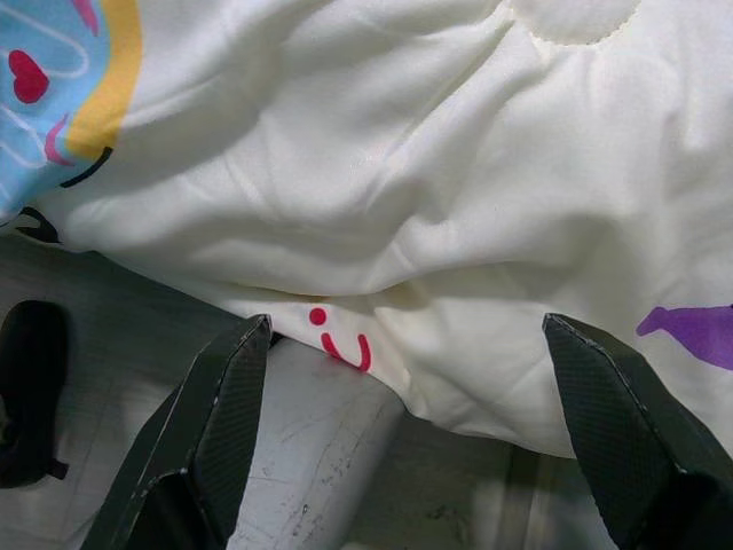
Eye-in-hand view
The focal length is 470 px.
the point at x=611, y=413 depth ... 83 mm
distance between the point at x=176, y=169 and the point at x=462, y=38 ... 99 mm
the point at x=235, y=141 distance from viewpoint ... 153 mm
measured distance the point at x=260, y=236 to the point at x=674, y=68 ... 135 mm
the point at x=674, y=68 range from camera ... 126 mm
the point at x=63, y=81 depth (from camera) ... 138 mm
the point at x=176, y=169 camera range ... 156 mm
